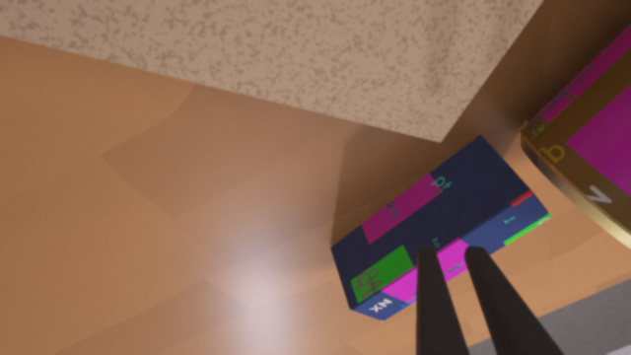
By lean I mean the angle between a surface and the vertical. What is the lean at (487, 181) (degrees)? 0
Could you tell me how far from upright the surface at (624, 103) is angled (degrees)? 3
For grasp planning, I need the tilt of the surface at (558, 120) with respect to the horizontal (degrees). 71
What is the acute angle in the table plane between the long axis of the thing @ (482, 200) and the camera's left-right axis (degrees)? 43
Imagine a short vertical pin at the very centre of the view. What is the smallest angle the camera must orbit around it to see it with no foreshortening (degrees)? 45
